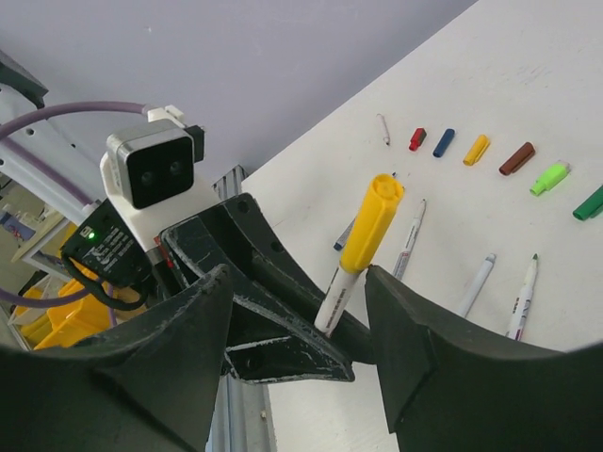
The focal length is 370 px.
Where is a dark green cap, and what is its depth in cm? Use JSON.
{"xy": [587, 207], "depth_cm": 32.0}
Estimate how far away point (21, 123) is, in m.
0.285
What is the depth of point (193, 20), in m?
0.652
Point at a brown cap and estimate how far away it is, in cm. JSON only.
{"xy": [526, 151], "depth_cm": 39.1}
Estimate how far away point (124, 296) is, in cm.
28.5
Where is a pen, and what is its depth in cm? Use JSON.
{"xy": [402, 259], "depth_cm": 40.4}
